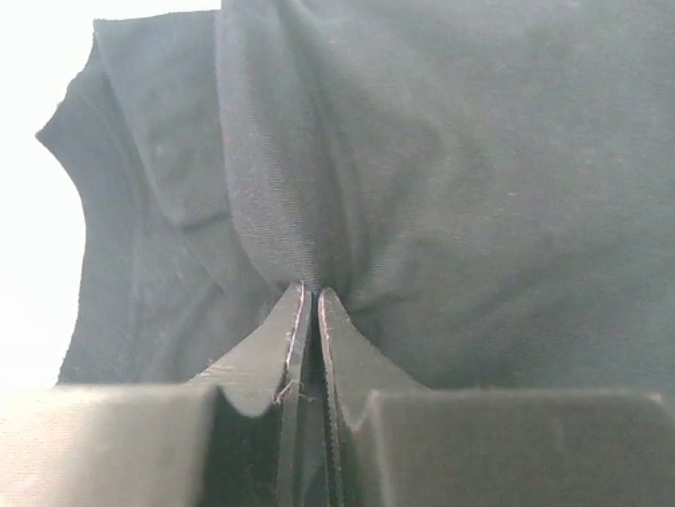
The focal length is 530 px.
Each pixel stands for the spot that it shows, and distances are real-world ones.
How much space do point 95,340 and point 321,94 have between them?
0.140 metres

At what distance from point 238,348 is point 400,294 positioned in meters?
0.088

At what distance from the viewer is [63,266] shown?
0.227 meters

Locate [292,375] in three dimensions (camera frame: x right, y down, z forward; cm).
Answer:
(-0.7, 2.0, 8.5)

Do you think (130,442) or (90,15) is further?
(90,15)

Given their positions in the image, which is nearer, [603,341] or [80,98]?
[603,341]

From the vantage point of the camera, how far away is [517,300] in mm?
175

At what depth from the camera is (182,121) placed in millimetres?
212

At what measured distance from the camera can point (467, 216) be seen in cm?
17.6

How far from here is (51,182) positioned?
23.1 cm

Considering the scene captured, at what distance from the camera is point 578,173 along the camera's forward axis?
0.177 m

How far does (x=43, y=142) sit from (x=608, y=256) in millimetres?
237

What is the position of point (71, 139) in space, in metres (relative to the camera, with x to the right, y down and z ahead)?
(-0.120, -0.051, 0.229)

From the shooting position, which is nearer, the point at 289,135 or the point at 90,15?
the point at 289,135

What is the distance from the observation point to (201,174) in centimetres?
20.9

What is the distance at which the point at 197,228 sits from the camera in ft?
0.687

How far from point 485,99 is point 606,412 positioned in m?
0.168
